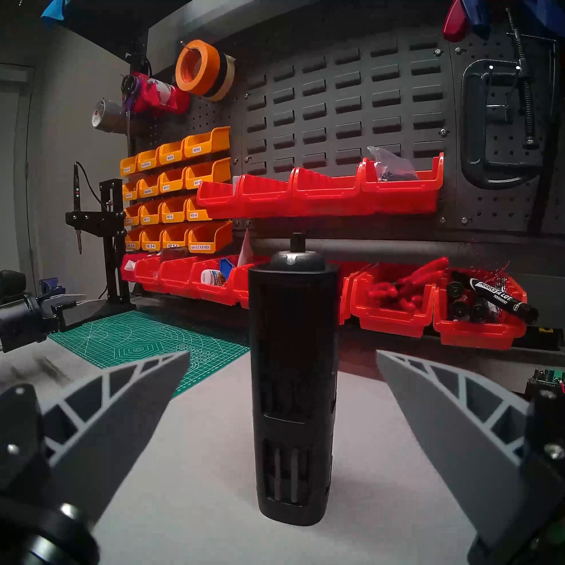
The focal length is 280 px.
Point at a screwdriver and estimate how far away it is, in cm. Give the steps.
Pixel: (292, 391)
Edges: (251, 383), (337, 383)
Size in pixels = 337 - 251 = 86 px
Real size ≈ 5.6 cm
Distance from the camera = focal length × real size / size in pixels = 280 × 5.6 / 86 = 18.2 cm
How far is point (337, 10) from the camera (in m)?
0.479
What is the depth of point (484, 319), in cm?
29.7
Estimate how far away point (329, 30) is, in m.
0.495
